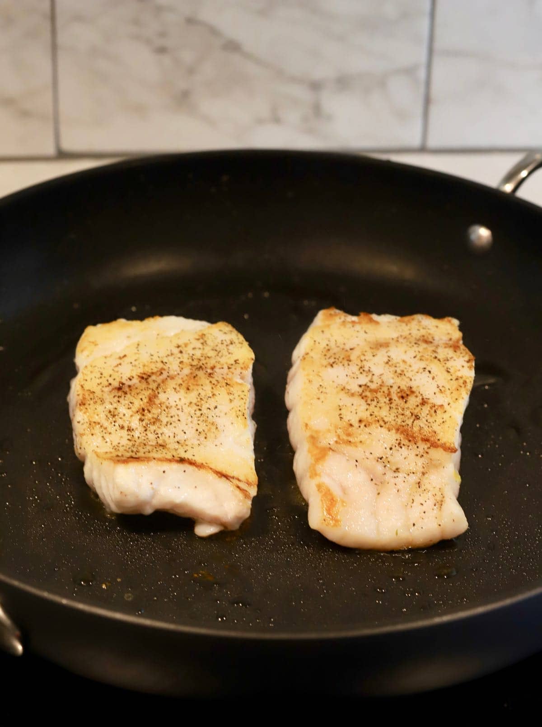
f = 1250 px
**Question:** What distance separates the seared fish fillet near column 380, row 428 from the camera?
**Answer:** around 56cm

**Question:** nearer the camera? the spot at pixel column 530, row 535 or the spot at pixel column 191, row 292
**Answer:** the spot at pixel column 530, row 535

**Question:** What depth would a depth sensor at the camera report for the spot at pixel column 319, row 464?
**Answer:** around 54cm

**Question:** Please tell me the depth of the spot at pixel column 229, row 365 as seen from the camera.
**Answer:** around 58cm

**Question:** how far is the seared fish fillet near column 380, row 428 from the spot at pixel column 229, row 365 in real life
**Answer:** around 8cm

